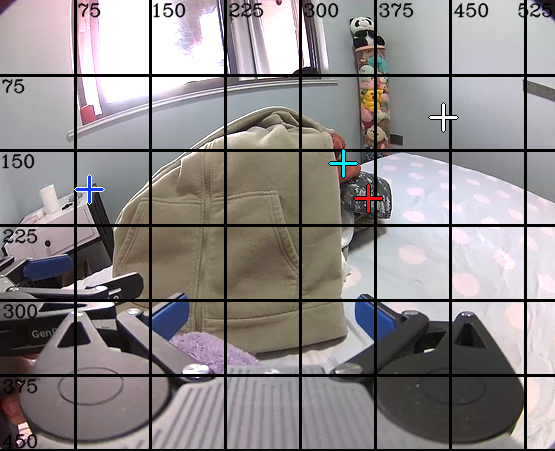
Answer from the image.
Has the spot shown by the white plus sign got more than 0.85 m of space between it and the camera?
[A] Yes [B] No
A

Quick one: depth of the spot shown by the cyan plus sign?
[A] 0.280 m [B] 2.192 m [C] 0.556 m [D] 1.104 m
C

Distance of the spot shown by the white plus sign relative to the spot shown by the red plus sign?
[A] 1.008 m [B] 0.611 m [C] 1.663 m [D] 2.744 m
C

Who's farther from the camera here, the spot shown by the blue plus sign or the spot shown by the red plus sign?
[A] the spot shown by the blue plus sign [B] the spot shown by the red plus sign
A

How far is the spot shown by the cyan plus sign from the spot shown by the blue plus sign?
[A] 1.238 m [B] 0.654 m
A

